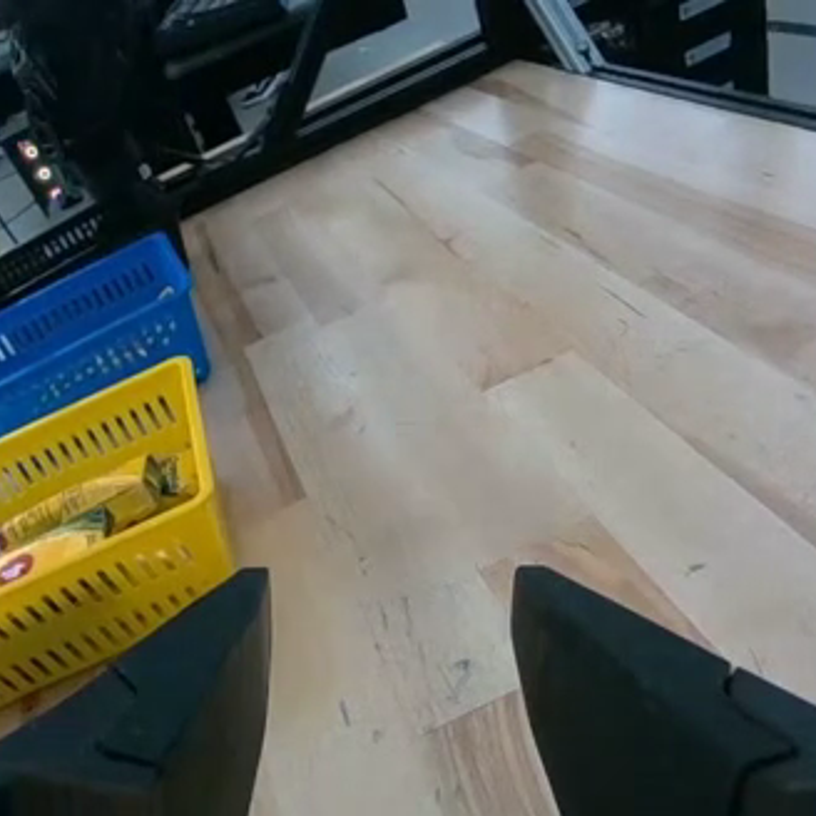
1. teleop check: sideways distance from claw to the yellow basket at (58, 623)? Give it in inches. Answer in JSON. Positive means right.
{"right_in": -4.1}
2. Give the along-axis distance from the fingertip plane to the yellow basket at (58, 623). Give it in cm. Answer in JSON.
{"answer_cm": 15.1}
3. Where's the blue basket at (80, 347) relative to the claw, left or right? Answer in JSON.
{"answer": "left"}
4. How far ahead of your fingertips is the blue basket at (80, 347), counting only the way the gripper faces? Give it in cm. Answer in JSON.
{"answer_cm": 31.0}
